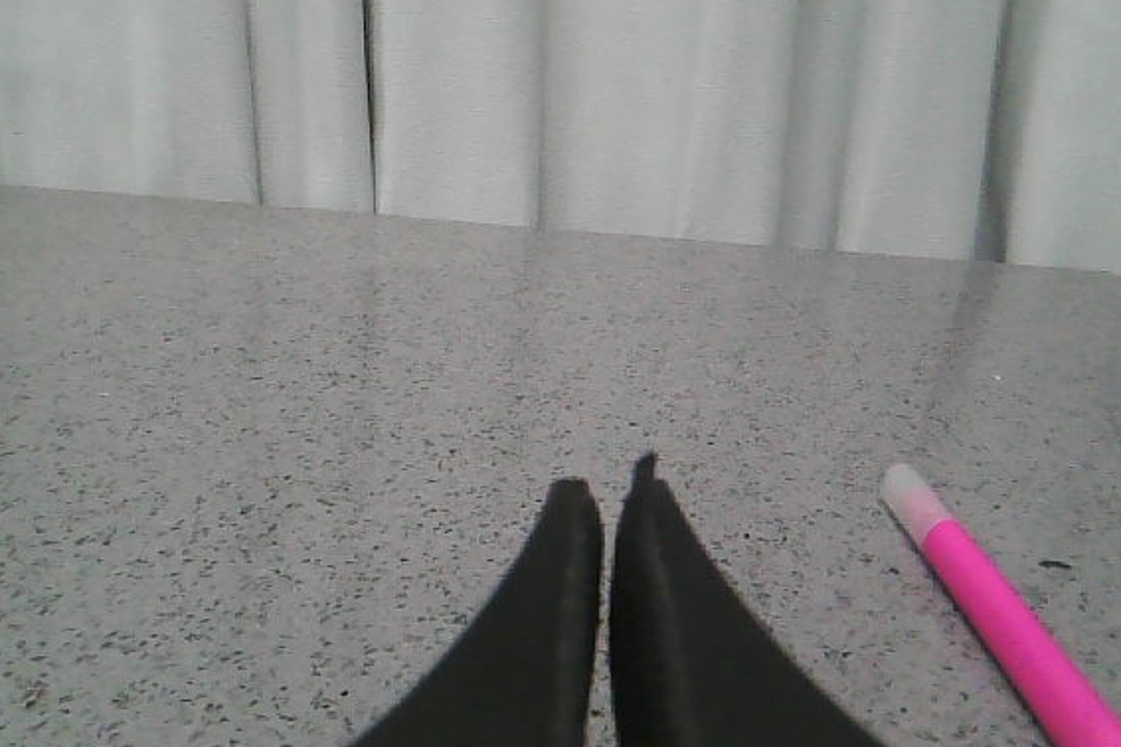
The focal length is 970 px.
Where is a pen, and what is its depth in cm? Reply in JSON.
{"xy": [1088, 732], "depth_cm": 22.8}
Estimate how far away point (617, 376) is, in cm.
42.2
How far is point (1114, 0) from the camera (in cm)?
59.5
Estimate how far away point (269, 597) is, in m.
0.267
